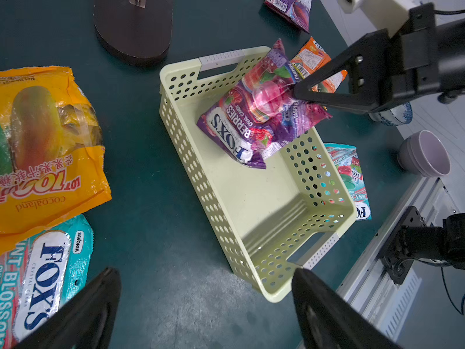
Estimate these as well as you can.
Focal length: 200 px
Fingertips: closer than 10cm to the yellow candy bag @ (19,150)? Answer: Nope
